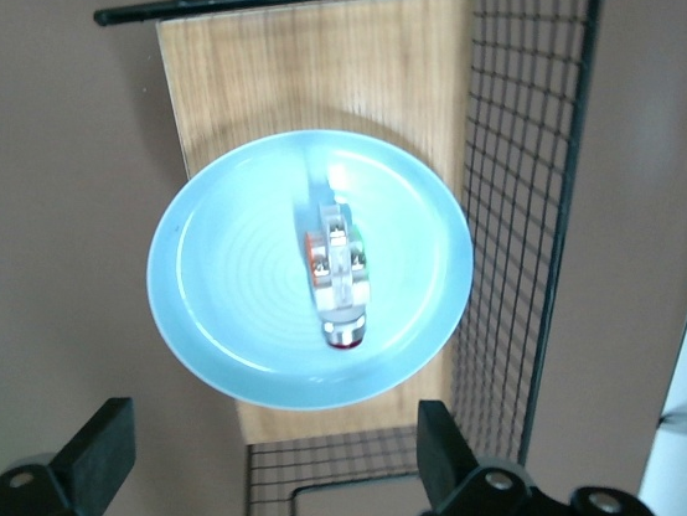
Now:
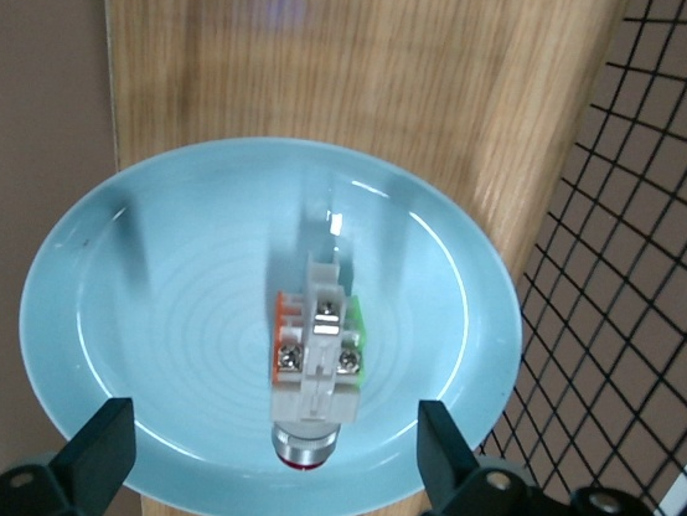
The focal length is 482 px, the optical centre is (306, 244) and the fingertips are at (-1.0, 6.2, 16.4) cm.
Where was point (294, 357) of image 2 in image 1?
[323, 265]
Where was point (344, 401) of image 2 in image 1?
[361, 288]
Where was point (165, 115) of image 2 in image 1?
[212, 136]
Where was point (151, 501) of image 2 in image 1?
[245, 406]
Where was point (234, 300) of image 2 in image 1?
[278, 247]
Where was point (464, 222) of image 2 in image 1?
[413, 162]
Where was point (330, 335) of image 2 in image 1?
[342, 245]
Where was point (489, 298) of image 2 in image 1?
[442, 210]
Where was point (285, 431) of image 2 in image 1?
[329, 320]
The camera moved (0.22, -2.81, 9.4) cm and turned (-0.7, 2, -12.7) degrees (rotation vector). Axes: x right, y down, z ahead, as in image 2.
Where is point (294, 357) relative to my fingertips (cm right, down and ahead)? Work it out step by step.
Match in image 1: (323, 265)
Lens distortion: small
With the camera's turn undone = (323, 265) rotated by (0.7, -2, 12.7) degrees = (302, 261)
Disparity in y = 261 − 357 = -96 px
Pixels from centre = 261 − 244 = 17 px
Depth = (focal length × move down − pixels from centre × move ahead) / disparity = (482 × (-2.81) − 17 × 9.4) / (-96) = (-1354.42 − 159.8) / (-96) = -1514.22 / (-96) = 15.8 cm
Right of the camera = (x − centre x) × depth / focal length = (294 − 306) × 15.8 / 482 = -0.4 cm
Down from the camera = (y − centre y) × depth / focal length = (357 − 244) × 15.8 / 482 = 3.7 cm
From the fingertips = (right, down, depth) − fingertips = (-0.4, 3.7, 15.8) − (-1.0, 6.2, 16.4) = (0.6, -2.5, -0.6) cm
Would closing now pinch that exact spot? no
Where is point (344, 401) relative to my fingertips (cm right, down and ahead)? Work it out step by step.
Match in image 1: (361, 288)
Lens distortion: small
With the camera's turn undone = (361, 288) rotated by (0.7, -2, 12.7) degrees = (334, 291)
Disparity in y = 291 − 401 = -110 px
Pixels from centre = 291 − 244 = 47 px
Depth = (focal length × move down − pixels from centre × move ahead) / disparity = (482 × (-2.81) − 47 × 9.4) / (-110) = (-1354.42 − 441.8) / (-110) = -1796.22 / (-110) = 16.3 cm
Right of the camera = (x − centre x) × depth / focal length = (344 − 306) × 16.3 / 482 = 1.3 cm
Down from the camera = (y − centre y) × depth / focal length = (401 − 244) × 16.3 / 482 = 5.3 cm
From the fingertips = (right, down, depth) − fingertips = (1.3, 5.3, 16.3) − (-1.0, 6.2, 16.4) = (2.3, -0.9, -0.1) cm
Would closing now pinch that exact spot? maybe
